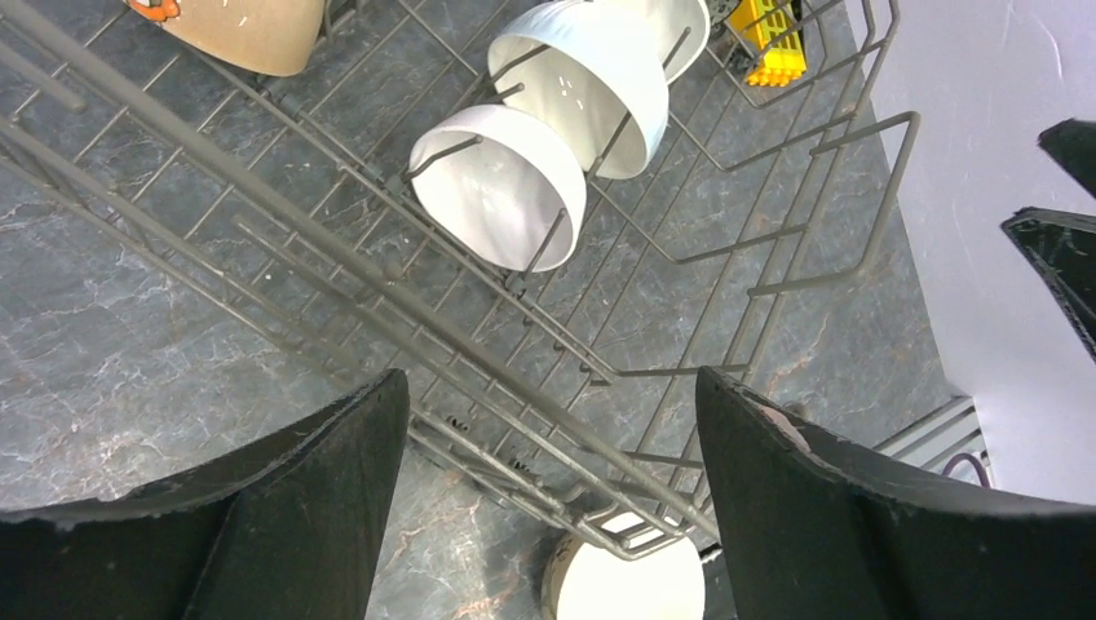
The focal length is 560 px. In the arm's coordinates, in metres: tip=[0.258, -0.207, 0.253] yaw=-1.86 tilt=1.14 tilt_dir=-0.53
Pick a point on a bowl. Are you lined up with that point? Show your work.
Bowl: at (577, 93)
Where the gripper would land if it went straight down: (376, 406)
Offset right in the image: about 0.098 m
Offset up in the image: about 0.199 m
Image right, in the arm's axes = (cos(yaw), sin(yaw)) = (cos(-1.86), sin(-1.86)) = (-0.285, -0.958)
Image up, in the arm's axes = (-sin(yaw), cos(yaw)) = (0.958, -0.285)
Move = offset right * image right + offset up * image up = 0.098 * (-0.285, -0.958) + 0.199 * (0.958, -0.285) = (0.163, -0.151) m
Goal = tip + move = (0.258, -0.207) + (0.163, -0.151) = (0.421, -0.358) m
Length of the move = sqrt(0.163^2 + (-0.151)^2) = 0.222 m
Lined up (within 0.02 m)? 0.222 >= 0.02, so no
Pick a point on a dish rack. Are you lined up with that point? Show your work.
Dish rack: at (344, 313)
Where the gripper would land if it went straight down: (376, 406)
Offset right in the image: about -0.024 m
Offset up in the image: about 0.059 m
Image right, in the arm's axes = (cos(yaw), sin(yaw)) = (cos(-1.86), sin(-1.86)) = (-0.285, -0.958)
Image up, in the arm's axes = (-sin(yaw), cos(yaw)) = (0.958, -0.285)
Move = offset right * image right + offset up * image up = -0.024 * (-0.285, -0.958) + 0.059 * (0.958, -0.285) = (0.063, 0.006) m
Goal = tip + move = (0.258, -0.207) + (0.063, 0.006) = (0.321, -0.201) m
Length of the move = sqrt(0.063^2 + 0.006^2) = 0.063 m
Lined up (within 0.02 m)? 0.063 >= 0.02, so no
